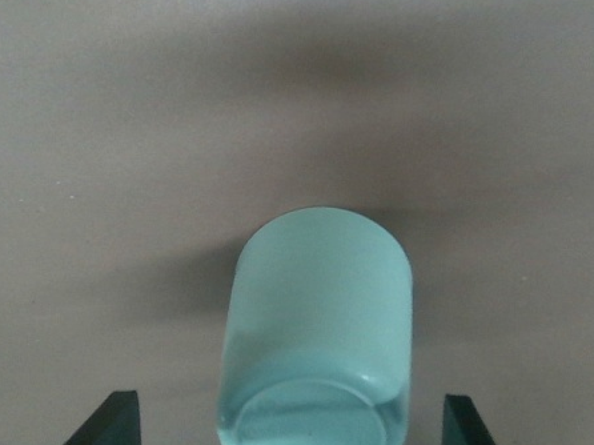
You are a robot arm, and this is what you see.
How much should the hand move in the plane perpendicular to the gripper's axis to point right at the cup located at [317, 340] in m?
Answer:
0.007 m to the right and 0.028 m up.
